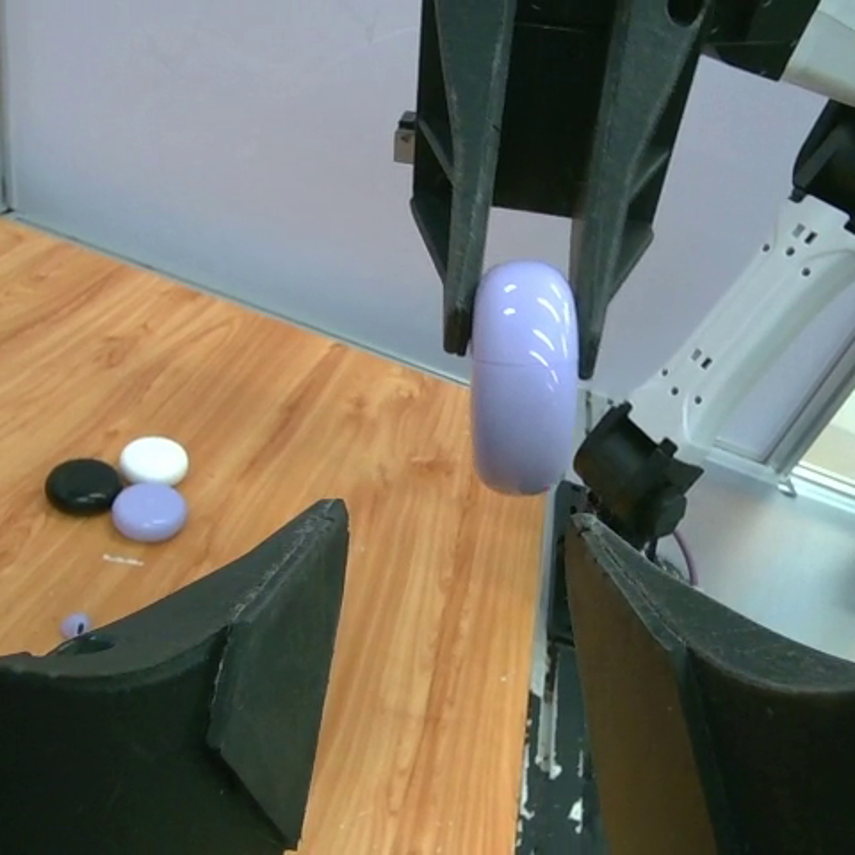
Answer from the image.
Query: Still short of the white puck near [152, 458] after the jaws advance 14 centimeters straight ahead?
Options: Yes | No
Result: Yes
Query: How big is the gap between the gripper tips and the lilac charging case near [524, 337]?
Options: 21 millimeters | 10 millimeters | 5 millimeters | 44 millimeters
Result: 44 millimeters
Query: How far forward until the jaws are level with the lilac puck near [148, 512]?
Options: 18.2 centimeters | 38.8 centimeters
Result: 18.2 centimeters
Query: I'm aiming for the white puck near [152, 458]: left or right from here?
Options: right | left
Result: left
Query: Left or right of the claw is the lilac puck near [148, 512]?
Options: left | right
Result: left
